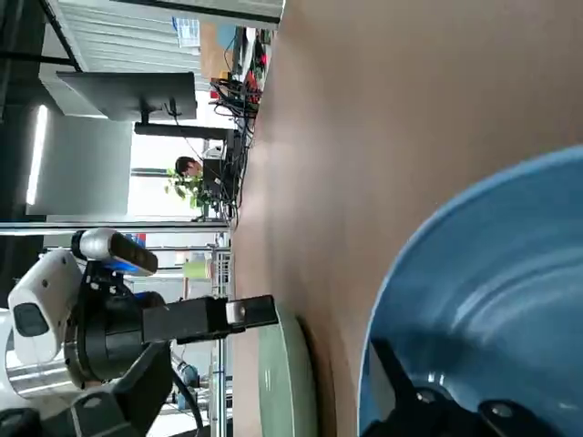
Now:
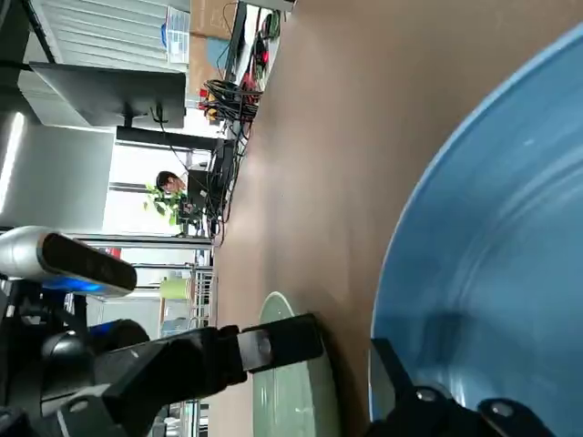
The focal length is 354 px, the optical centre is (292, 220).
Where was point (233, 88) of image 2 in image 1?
[237, 87]
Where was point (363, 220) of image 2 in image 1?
[322, 221]
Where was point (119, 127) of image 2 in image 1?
[137, 124]
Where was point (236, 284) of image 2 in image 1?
[248, 265]
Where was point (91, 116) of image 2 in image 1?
[111, 113]
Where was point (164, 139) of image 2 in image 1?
[179, 132]
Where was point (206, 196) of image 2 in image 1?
[220, 183]
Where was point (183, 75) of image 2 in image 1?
[192, 73]
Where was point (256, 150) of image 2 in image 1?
[259, 146]
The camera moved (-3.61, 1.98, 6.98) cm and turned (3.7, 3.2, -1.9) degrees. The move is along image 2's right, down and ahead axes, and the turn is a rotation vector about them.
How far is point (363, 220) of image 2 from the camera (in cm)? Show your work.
Same point in image 1: (322, 221)
Lens distortion: small
Without the rotation = (322, 221) rotated by (-3.7, -3.2, 1.9) degrees = (302, 245)
Shift in x = 302 − 363 = -61 px
Pixels from centre = 302 − 292 = 10 px
Depth = (focal length × move right − pixels from centre × move ahead) / shift = (354 × (-3.61) − 10 × 6.98) / (-61) = (-1277.94 − 69.8) / (-61) = -1347.74 / (-61) = 22.1 cm
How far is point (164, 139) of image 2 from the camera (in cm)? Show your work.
Same point in image 1: (179, 132)
Lens distortion: small
Without the rotation = (179, 132) rotated by (-3.7, -3.2, 1.9) degrees = (161, 150)
Shift in y = 150 − 139 = 11 px
Pixels from centre = 150 − 220 = -70 px
Depth = (focal length × move down − pixels from centre × move ahead) / shift = (354 × 1.98 − (-70) × 6.98) / 11 = (700.92 − (-488.6)) / 11 = 1189.52 / 11 = 108.1 cm
